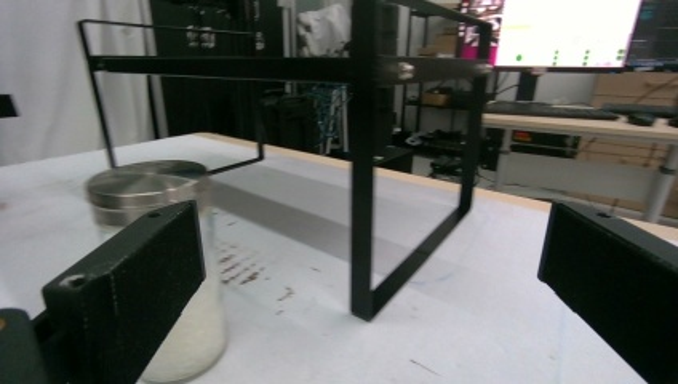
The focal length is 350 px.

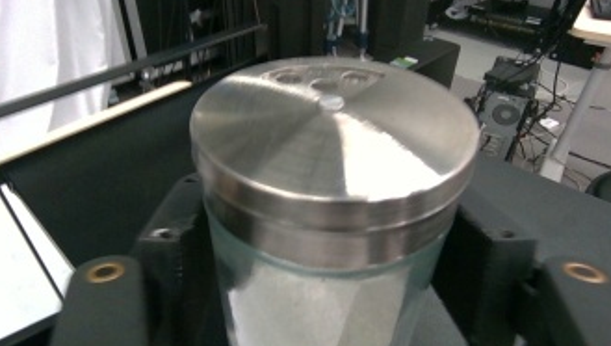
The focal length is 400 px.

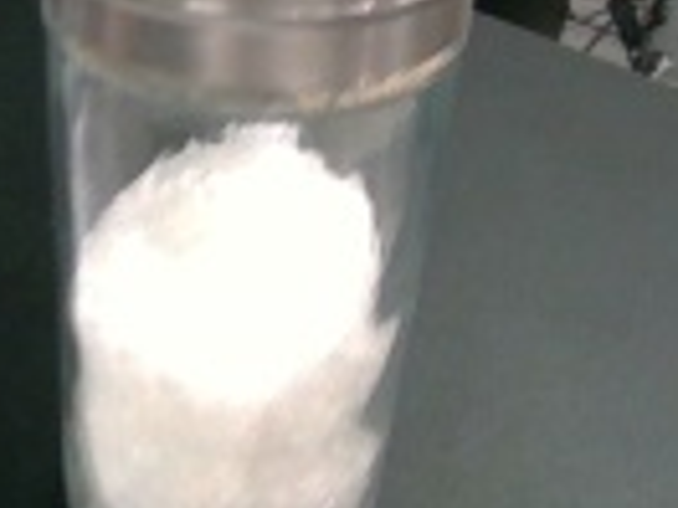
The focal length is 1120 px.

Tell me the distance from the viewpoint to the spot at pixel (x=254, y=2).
0.102 metres

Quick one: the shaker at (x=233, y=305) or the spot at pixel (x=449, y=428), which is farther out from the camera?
the spot at pixel (x=449, y=428)

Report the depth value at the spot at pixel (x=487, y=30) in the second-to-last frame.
2.699 metres

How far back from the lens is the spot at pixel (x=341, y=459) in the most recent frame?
0.150 metres

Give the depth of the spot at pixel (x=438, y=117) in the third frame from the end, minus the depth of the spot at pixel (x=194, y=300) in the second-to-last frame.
3.274 metres

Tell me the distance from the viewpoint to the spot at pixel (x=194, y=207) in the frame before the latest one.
0.079 metres

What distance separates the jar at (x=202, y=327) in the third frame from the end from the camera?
0.166 metres

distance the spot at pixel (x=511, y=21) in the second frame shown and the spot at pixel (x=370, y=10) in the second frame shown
0.936 metres

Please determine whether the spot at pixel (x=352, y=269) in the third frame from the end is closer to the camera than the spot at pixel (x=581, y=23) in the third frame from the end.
yes

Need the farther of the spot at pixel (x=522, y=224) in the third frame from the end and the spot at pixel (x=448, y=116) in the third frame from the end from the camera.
the spot at pixel (x=448, y=116) in the third frame from the end

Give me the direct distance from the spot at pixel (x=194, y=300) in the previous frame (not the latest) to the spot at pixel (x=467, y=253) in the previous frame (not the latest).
0.053 metres

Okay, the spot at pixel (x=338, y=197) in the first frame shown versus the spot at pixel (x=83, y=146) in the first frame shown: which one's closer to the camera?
the spot at pixel (x=338, y=197) in the first frame shown

